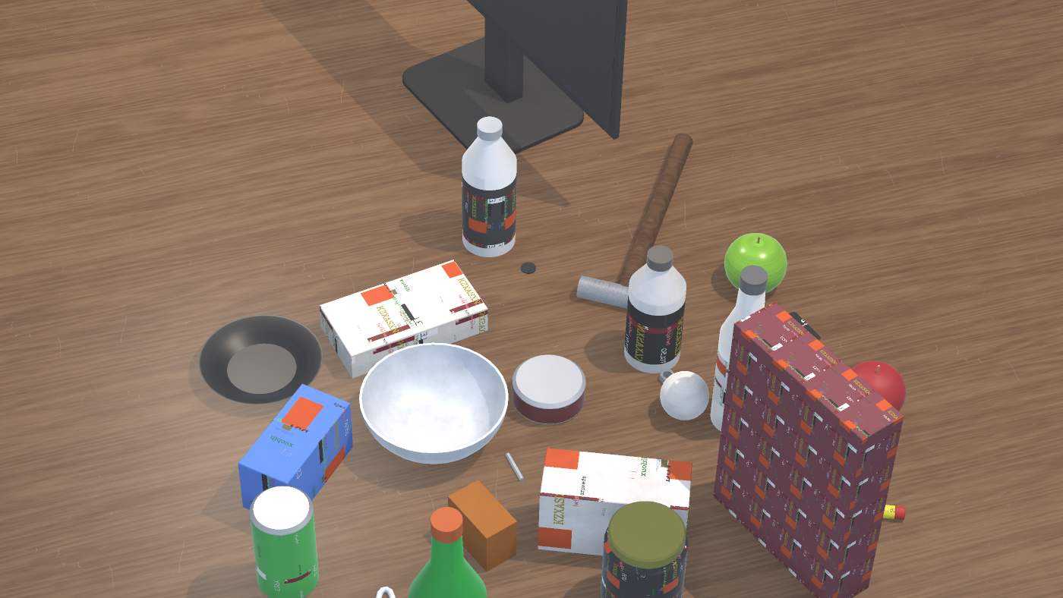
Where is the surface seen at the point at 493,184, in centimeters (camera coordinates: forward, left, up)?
(264.9, 4.5, 13.8)

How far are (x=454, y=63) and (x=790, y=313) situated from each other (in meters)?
0.62

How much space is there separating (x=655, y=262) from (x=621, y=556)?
386mm

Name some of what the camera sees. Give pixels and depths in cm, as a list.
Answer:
- jar (644,552): 226.6 cm

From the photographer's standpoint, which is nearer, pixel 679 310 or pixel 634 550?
pixel 634 550

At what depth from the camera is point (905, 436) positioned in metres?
2.54

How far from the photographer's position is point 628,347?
259.6cm

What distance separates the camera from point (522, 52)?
9.223 ft

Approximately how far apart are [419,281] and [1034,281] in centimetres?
76.1

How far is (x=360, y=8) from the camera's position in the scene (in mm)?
3083

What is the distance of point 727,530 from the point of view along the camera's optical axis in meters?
2.43

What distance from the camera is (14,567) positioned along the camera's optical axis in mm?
2380

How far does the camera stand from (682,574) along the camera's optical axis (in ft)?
7.58

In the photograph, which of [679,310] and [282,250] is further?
[282,250]

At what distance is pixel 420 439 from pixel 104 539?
14.63 inches

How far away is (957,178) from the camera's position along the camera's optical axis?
2.85m

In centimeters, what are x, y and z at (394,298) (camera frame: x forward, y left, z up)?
(262.5, 16.3, 0.0)

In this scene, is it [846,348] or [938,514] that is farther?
[846,348]
